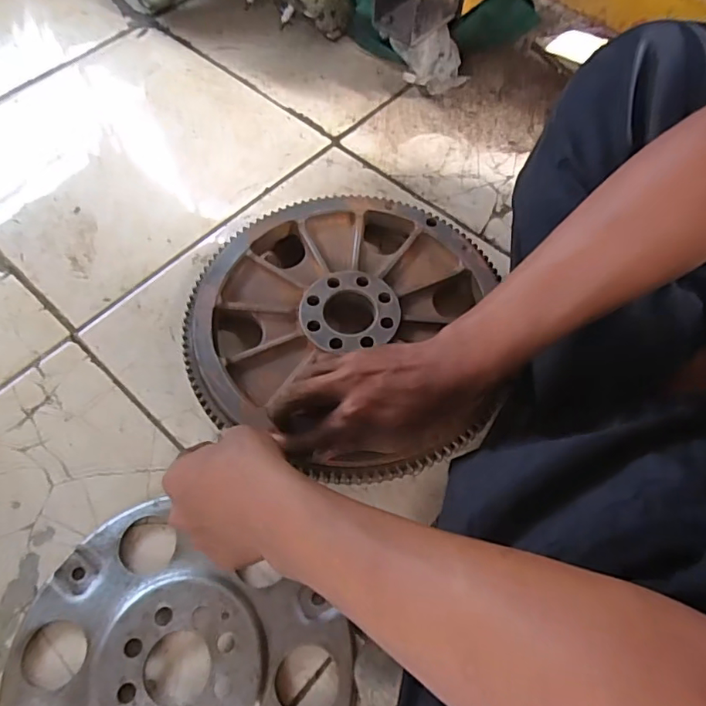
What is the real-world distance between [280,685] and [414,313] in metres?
0.342

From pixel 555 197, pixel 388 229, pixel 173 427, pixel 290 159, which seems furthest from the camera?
pixel 290 159

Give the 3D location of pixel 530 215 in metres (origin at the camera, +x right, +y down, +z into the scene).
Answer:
(0.169, -0.131, 0.499)

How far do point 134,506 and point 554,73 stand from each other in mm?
812

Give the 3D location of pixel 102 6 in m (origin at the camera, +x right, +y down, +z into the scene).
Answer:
(-0.398, -0.551, 0.832)

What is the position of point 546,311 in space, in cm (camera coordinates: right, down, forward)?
(13.8, -3.0, 37.5)

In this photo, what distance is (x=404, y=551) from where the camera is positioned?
245 millimetres

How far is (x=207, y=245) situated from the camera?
0.614 m

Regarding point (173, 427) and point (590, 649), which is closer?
point (590, 649)

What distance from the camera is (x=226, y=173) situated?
66.4cm

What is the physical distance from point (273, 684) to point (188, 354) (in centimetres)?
28.7

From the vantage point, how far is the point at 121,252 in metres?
0.607

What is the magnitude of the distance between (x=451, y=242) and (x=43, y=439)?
450mm

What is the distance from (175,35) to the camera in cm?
80.3

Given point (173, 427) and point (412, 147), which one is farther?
point (412, 147)

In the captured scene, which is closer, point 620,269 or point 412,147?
point 620,269

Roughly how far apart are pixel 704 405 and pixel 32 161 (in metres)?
0.776

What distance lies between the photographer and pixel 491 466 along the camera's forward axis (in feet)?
1.260

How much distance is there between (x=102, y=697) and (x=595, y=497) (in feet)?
1.260

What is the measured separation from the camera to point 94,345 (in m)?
0.548

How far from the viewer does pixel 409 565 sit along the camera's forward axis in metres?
0.238

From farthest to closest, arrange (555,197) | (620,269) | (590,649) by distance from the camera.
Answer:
(555,197)
(620,269)
(590,649)

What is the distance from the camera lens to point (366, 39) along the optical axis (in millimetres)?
788
